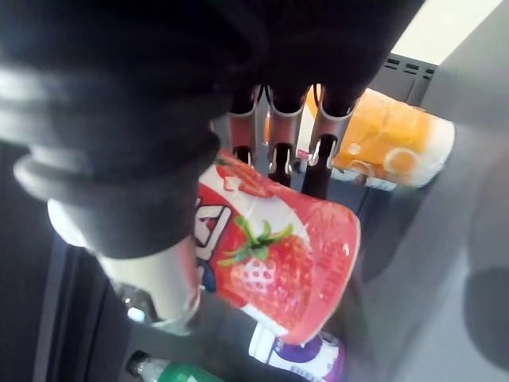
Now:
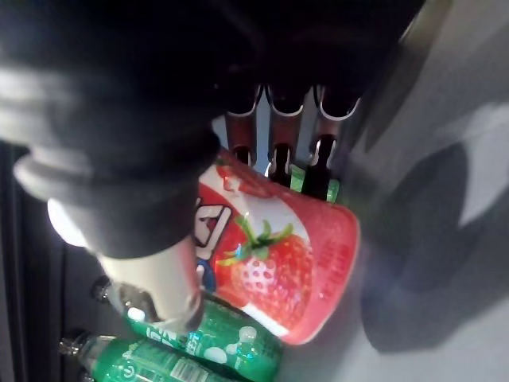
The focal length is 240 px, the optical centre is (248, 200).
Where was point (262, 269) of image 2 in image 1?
moved
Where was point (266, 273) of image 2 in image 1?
moved
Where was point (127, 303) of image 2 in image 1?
on the gripper
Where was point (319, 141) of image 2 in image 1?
on the gripper
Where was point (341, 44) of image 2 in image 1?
on the gripper
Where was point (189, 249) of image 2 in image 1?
on the gripper
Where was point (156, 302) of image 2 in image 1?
on the gripper
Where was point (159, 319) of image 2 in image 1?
on the gripper
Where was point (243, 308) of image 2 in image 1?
on the gripper
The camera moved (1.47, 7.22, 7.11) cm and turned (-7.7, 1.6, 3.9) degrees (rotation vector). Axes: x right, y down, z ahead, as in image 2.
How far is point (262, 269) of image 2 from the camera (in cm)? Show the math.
In image 1: it moved, so can't triangulate
Depth ≈ 8.9 cm
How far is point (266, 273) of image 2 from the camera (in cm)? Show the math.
In image 1: it moved, so can't triangulate
Depth ≈ 8.9 cm
